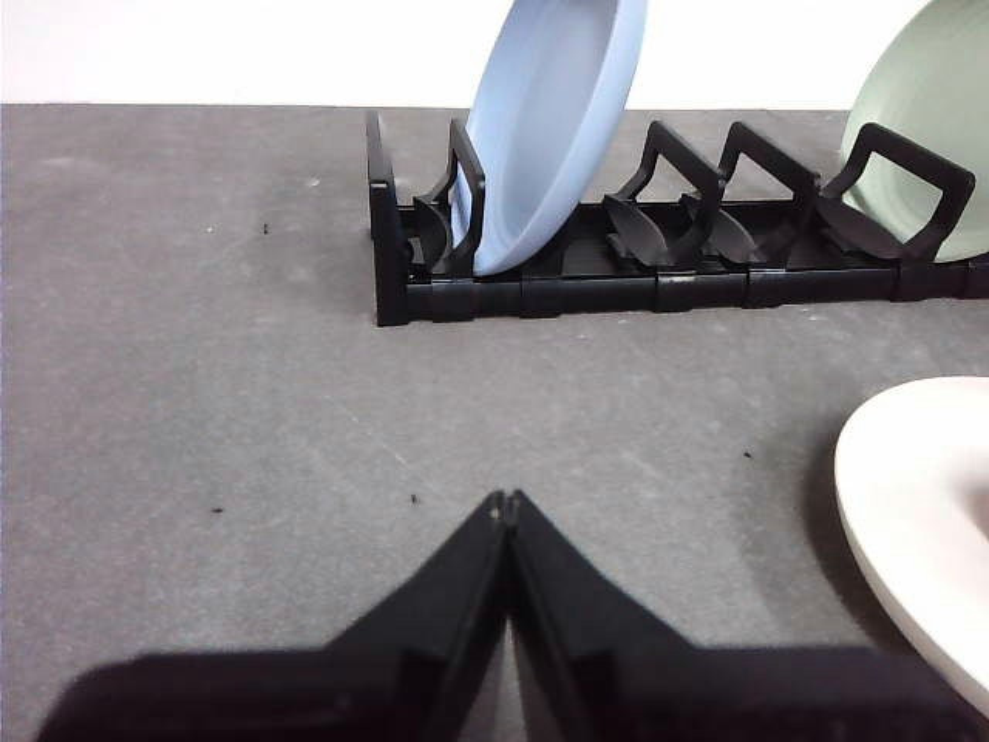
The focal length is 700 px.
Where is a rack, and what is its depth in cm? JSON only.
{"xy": [699, 251], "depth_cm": 40.5}
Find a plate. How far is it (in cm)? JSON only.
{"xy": [912, 459], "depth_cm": 29.2}
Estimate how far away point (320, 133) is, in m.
0.613
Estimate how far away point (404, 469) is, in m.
0.288
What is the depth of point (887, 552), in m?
0.243
